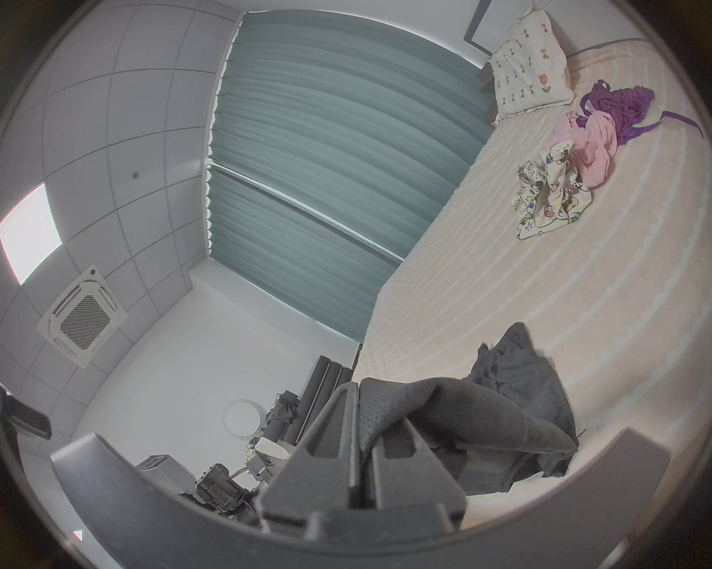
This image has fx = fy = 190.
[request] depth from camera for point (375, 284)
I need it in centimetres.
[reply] 219.6 centimetres.
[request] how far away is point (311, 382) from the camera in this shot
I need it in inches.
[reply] 89.2 inches.
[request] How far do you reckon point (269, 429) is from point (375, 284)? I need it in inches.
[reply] 80.0 inches.
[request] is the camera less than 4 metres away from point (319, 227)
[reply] Yes.
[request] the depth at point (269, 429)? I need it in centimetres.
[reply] 168.3 centimetres.
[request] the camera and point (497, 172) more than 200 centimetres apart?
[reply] No.
